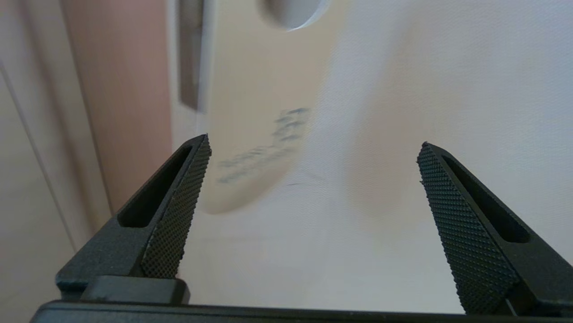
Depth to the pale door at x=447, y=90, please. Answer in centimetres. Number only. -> 16.7
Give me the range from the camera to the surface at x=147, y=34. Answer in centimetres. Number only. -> 36.8
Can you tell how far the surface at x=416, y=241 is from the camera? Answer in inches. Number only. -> 8.6
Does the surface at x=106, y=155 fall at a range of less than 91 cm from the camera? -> Yes.
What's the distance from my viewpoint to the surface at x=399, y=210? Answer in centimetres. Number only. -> 21.6
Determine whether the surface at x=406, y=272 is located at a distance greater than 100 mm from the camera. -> Yes.
